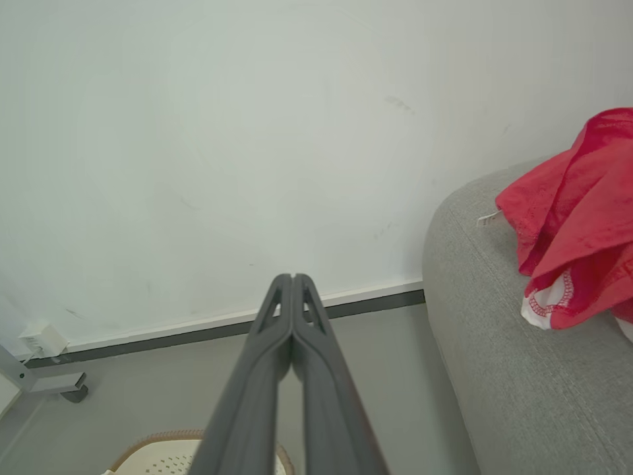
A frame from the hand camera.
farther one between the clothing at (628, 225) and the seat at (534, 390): seat
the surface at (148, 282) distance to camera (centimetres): 74.3
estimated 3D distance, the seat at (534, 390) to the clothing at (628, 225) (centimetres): 12.4
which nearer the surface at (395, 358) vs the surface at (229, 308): surface at (395, 358)
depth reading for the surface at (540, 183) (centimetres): 27.3
